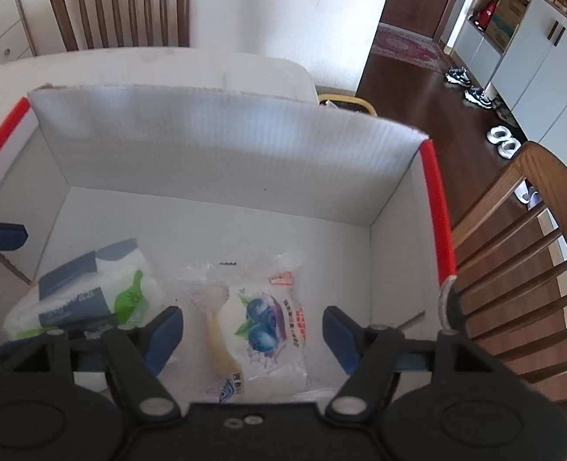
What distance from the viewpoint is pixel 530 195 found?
1.388 m

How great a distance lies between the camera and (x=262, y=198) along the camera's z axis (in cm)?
25.1

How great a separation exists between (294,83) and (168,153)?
214 mm

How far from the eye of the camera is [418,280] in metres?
0.167

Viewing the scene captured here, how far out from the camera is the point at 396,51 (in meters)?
2.018

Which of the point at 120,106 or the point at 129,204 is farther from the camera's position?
the point at 129,204

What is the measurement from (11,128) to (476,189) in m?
1.739

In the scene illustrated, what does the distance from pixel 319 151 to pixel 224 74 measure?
0.741 feet

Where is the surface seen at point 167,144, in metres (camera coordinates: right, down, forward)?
(-0.077, -0.059, 0.206)

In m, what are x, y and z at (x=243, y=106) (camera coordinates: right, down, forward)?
(-0.022, -0.072, 0.179)

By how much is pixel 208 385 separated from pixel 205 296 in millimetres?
60

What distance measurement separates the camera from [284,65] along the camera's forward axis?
383mm

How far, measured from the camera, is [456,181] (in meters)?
1.443

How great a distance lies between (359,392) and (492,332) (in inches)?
24.32

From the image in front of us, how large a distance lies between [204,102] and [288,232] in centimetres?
12.1

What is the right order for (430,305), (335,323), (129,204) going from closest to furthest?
(335,323) < (430,305) < (129,204)

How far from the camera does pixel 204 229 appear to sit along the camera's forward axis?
24.7 cm

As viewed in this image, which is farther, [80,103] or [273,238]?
[273,238]

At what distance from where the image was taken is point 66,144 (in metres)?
0.202

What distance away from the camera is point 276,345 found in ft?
0.553

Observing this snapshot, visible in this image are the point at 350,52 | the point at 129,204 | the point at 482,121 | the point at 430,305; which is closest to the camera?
the point at 430,305

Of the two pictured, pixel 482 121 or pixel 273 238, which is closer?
pixel 273 238

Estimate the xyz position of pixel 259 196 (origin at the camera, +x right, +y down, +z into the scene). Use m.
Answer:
(-0.018, -0.026, 0.248)
